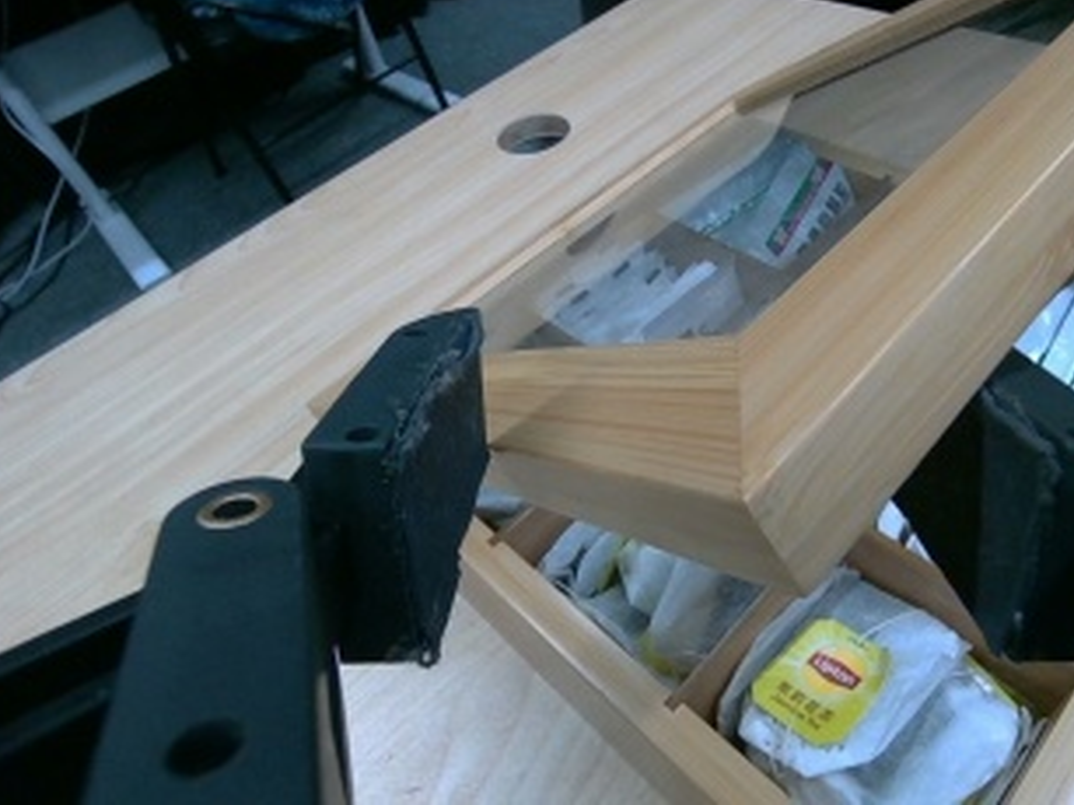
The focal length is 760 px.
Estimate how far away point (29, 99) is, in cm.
159.5
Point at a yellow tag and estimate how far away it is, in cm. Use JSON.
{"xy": [816, 691], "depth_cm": 19.1}
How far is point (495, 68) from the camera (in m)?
2.05
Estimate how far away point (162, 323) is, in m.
0.43
